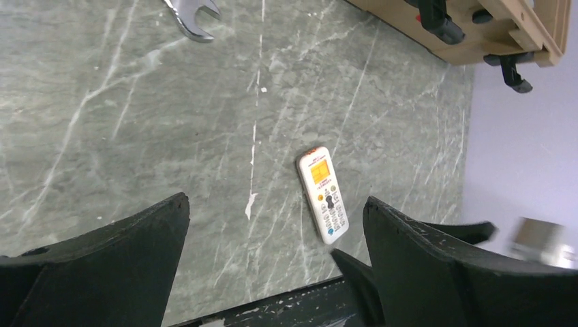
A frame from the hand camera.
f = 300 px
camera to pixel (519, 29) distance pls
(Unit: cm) 37.3 centimetres
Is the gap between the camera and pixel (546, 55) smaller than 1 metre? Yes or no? Yes
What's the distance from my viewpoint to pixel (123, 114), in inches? 10.1 inches
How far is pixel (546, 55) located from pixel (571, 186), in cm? 30.0 centimetres
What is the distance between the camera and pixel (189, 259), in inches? 11.9 inches
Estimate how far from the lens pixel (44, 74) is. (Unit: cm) 22.1 centimetres
